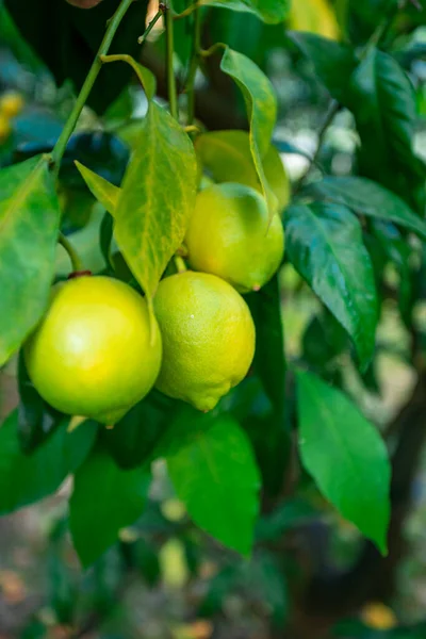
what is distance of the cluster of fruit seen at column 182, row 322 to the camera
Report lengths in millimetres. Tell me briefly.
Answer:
Close to 521 mm.
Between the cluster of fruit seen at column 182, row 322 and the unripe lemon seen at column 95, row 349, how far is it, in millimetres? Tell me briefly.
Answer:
Roughly 65 mm in a straight line.
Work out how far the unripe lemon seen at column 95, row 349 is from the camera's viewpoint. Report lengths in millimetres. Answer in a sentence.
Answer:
It's about 472 mm away.
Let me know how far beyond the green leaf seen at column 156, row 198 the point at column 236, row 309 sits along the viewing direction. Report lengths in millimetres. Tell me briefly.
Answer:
74 mm, approximately.
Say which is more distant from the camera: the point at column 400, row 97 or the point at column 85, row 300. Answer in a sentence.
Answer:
It would be the point at column 400, row 97.
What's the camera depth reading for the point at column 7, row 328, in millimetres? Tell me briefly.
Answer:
Approximately 434 mm.
